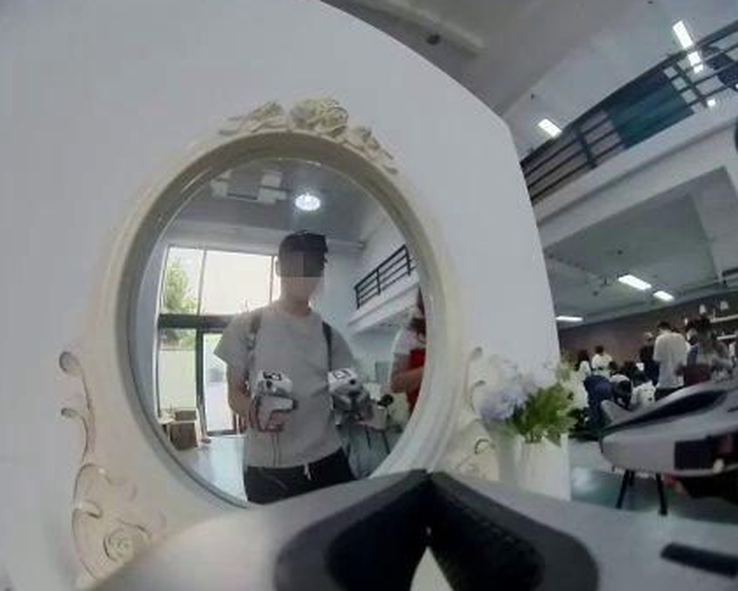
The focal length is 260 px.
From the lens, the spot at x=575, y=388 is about 361 mm away.
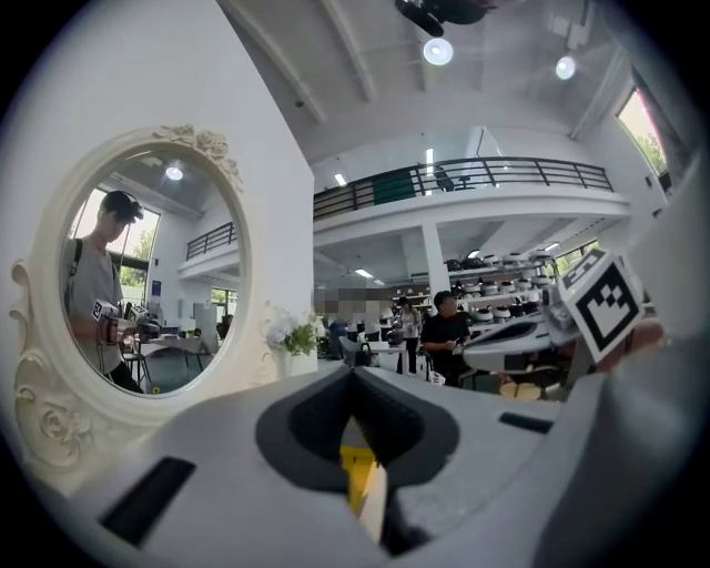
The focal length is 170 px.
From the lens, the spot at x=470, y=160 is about 2301 mm away.
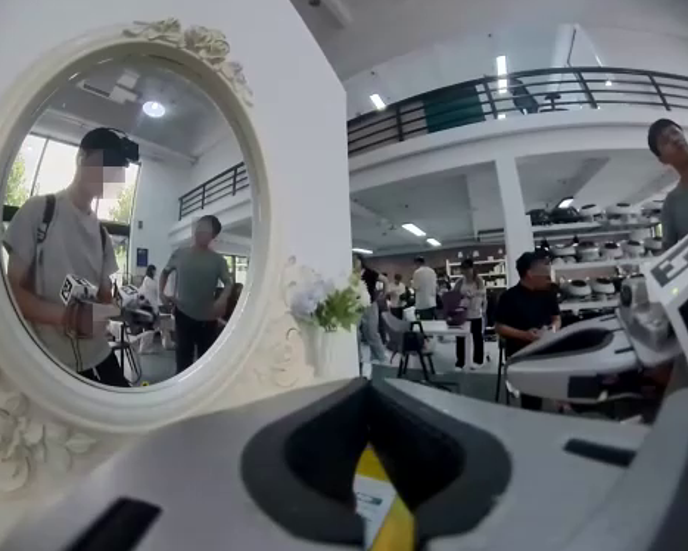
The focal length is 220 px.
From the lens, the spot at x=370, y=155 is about 2743 mm away.
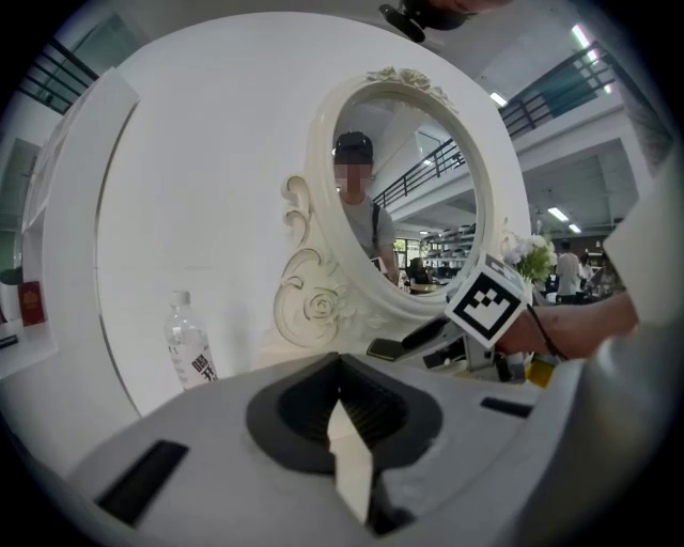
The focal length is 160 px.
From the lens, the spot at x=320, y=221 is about 263 mm away.
